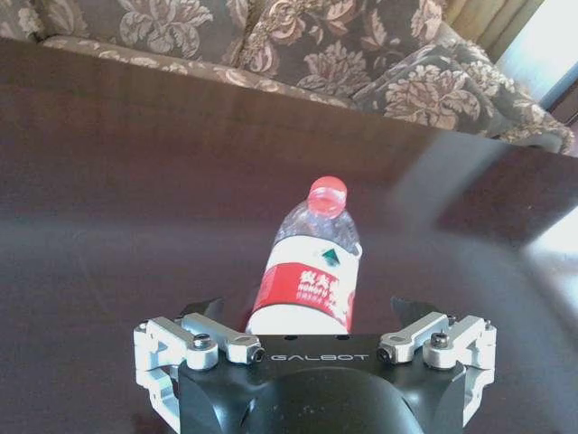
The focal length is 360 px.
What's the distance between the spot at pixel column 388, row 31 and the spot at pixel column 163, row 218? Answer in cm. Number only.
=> 135.5
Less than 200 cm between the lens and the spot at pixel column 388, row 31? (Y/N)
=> Y
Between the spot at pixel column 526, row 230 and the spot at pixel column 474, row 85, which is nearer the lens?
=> spot at pixel column 526, row 230
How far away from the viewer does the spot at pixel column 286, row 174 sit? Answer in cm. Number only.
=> 36.7
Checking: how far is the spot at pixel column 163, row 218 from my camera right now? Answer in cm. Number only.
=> 28.2
